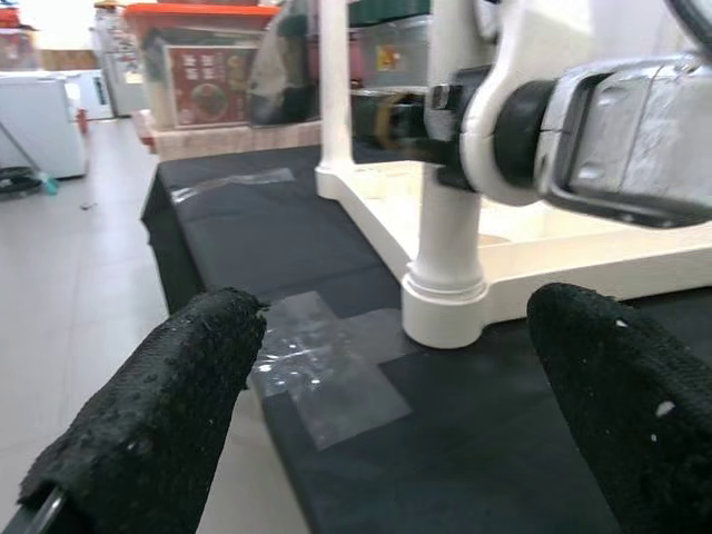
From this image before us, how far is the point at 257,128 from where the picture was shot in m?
1.168

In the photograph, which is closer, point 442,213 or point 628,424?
point 628,424

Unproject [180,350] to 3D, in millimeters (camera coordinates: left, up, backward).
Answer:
(27, -13, -69)

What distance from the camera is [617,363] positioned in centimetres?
7.1

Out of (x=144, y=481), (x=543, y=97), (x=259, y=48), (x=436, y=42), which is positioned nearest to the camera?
(x=144, y=481)

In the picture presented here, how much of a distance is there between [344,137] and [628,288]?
0.346 meters

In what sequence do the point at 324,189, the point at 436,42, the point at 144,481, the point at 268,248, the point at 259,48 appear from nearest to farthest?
the point at 144,481 < the point at 436,42 < the point at 268,248 < the point at 324,189 < the point at 259,48

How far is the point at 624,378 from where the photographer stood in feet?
0.226

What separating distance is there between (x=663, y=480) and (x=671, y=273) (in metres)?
0.329

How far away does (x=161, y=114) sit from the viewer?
1122mm

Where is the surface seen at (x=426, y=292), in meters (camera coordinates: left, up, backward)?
(-0.041, -0.016, -0.283)

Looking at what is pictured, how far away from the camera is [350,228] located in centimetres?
47.9

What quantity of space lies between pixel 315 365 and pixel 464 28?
200 mm

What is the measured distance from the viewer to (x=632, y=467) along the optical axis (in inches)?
2.65

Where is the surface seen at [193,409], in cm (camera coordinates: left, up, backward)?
(2.5, -2.1, -6.7)

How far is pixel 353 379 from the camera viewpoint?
0.264m

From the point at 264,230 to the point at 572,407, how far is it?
1.384 feet

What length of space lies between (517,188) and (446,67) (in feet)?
0.262

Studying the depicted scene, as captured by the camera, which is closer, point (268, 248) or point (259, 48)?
point (268, 248)

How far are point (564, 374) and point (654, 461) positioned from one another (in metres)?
0.025

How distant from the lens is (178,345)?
0.070m

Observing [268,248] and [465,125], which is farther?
[268,248]

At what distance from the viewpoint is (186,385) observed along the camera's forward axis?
6.6 centimetres
